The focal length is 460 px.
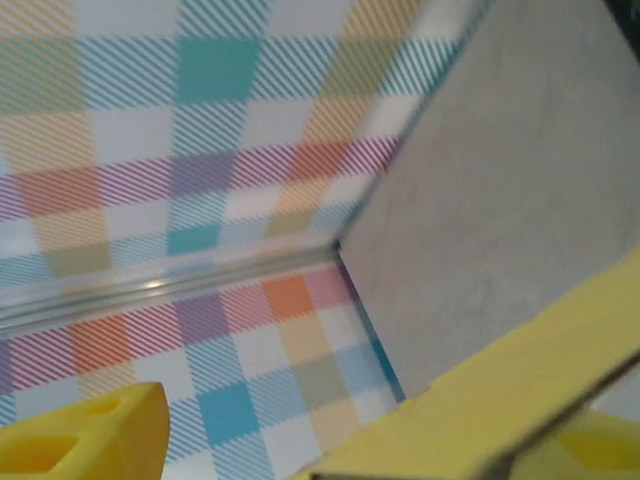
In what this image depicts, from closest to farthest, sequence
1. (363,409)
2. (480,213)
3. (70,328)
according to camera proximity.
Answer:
(480,213) < (70,328) < (363,409)

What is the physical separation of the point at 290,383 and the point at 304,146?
0.43m

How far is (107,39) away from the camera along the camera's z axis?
15.80 inches

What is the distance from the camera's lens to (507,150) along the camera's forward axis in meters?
0.53

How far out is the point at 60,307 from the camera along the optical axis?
75.5 cm

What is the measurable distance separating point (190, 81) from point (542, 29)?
36.6 cm

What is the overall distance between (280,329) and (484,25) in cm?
60.8

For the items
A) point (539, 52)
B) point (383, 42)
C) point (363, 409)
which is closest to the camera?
point (539, 52)

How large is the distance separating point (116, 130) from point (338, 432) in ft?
2.02

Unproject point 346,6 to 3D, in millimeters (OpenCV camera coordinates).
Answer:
(28, -240, 468)

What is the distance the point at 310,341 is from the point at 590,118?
1.993 feet

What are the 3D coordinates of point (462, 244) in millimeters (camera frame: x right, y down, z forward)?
(192, 5, 624)

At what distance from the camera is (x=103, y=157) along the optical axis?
52.4cm

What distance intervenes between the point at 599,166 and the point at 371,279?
1.525ft

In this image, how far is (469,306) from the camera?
0.63 metres

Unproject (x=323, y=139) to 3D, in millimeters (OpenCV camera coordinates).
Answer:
(5, -143, 654)

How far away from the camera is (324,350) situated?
88.3 centimetres

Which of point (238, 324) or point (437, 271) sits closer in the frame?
point (437, 271)

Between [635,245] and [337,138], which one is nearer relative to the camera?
[635,245]

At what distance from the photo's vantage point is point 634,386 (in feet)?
1.48

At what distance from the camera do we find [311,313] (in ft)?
3.01

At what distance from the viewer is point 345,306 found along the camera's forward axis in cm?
94.8

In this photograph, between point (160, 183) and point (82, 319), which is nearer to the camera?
point (160, 183)
